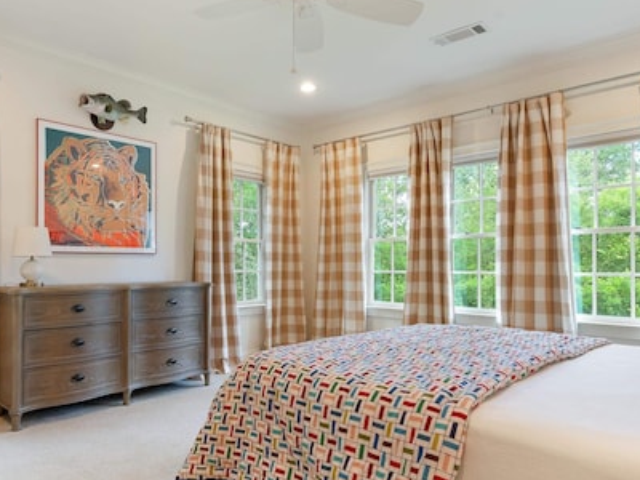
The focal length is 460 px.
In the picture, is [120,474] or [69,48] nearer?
[120,474]

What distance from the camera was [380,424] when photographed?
50.4 inches

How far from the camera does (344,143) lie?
5.08m

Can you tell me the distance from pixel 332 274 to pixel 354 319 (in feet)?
1.83

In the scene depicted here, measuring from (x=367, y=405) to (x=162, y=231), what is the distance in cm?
331

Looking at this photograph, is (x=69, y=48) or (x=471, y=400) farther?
(x=69, y=48)

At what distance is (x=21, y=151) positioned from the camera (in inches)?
130

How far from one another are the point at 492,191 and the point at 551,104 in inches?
32.6

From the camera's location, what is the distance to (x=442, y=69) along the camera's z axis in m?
4.05

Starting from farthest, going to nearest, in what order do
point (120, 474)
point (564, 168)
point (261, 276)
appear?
point (261, 276) > point (564, 168) > point (120, 474)

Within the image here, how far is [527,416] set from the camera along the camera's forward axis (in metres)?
1.24

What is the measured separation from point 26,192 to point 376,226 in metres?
3.32

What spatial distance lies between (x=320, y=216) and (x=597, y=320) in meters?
2.77

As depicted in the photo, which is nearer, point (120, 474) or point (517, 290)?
point (120, 474)

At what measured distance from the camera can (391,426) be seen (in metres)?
1.26

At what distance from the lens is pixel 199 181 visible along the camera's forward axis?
430 cm

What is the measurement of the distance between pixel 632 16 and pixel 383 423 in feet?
11.1

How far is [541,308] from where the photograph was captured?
3.68 m

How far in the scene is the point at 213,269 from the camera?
14.3 feet

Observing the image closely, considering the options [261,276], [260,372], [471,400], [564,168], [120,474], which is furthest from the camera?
[261,276]

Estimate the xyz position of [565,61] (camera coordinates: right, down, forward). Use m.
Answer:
(1.90, -1.38, 3.80)

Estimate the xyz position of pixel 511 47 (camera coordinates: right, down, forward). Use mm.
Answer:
(1433, -1450, 3665)

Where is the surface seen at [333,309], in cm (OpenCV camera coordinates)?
(14, 77, 503)
